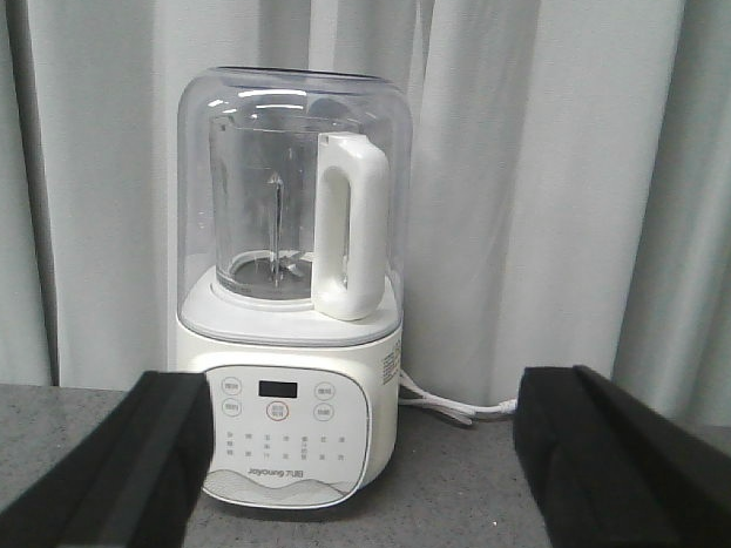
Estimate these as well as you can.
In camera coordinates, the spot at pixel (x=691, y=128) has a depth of 59.8 cm.
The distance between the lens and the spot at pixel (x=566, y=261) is 63.5 cm.
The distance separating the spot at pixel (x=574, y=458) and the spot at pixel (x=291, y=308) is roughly 42.0 cm.
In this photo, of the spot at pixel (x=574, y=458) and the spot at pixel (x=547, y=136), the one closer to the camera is the spot at pixel (x=574, y=458).
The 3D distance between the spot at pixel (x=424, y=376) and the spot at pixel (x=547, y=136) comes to 29.8 cm.
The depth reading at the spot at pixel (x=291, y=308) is 49.3 cm.
